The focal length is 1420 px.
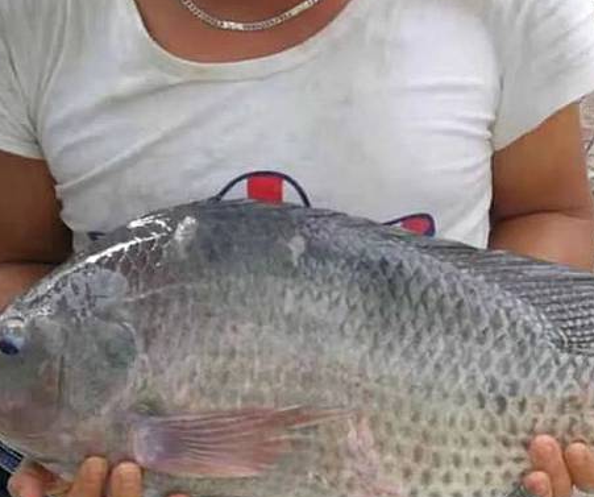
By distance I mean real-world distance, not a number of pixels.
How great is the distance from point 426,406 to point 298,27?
0.40m

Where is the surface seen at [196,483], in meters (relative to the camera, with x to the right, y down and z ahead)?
(-0.09, 0.21, 1.30)

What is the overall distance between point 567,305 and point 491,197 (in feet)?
0.68

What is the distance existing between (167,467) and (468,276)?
34 centimetres

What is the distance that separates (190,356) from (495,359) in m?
0.29

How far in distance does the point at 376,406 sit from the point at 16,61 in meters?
0.51

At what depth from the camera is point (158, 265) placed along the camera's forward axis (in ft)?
4.34

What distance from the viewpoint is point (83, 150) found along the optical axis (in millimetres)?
1444

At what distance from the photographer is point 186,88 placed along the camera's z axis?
1409 millimetres

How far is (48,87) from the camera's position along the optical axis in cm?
145

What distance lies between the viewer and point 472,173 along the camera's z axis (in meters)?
1.45

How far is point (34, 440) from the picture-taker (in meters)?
1.33

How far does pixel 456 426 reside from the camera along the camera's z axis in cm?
133

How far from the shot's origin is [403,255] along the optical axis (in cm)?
135

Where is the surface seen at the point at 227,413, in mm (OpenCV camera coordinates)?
(-63, 149, 1285)

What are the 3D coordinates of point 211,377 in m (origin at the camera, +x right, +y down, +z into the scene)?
(-0.08, 0.12, 1.29)

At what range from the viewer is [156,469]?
4.21 ft

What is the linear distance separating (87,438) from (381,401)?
0.27 metres
